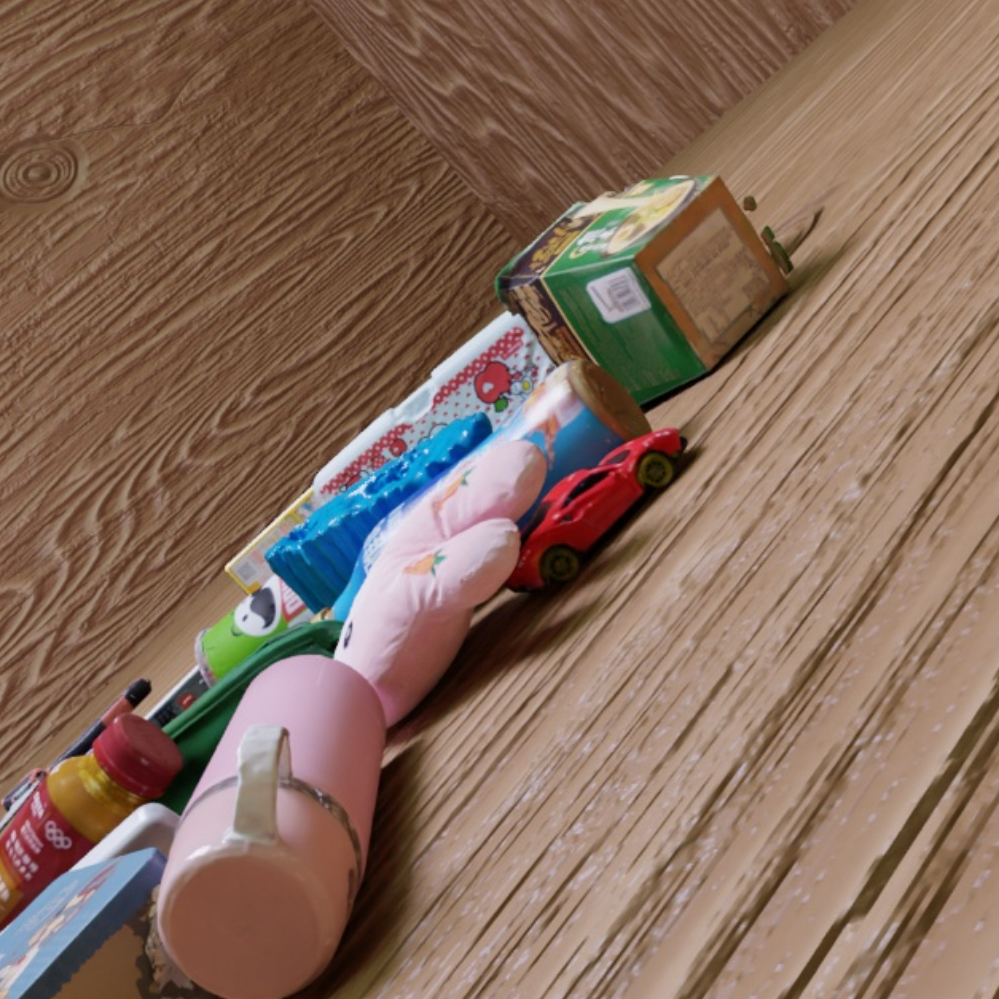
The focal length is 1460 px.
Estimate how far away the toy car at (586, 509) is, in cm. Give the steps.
Edge pixels: (507, 589), (670, 428)
Physical size ≈ 10.5 cm
Size in pixels = √((670 - 507)² + (589 - 428)²) = 229 px
Distance = focal length · physical size / size in pixels = 1460 · 10.5 / 229 = 66.9 cm
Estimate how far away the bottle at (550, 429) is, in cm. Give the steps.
Edge pixels: (333, 611), (631, 394)
Physical size ≈ 19.3 cm
Size in pixels = √((631 - 333)² + (611 - 394)²) = 369 px
Distance = focal length · physical size / size in pixels = 1460 · 19.3 / 369 = 76.4 cm
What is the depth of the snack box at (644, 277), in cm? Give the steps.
Edge pixels: (557, 361), (742, 199)
Physical size ≈ 14.0 cm
Size in pixels = √((742 - 557)² + (361 - 199)²) = 246 px
Distance = focal length · physical size / size in pixels = 1460 · 14.0 / 246 = 83.1 cm
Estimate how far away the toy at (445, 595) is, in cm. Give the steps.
Edge pixels: (526, 439), (367, 682)
Physical size ≈ 13.0 cm
Size in pixels = √((526 - 367)² + (682 - 439)²) = 290 px
Distance = focal length · physical size / size in pixels = 1460 · 13.0 / 290 = 65.4 cm
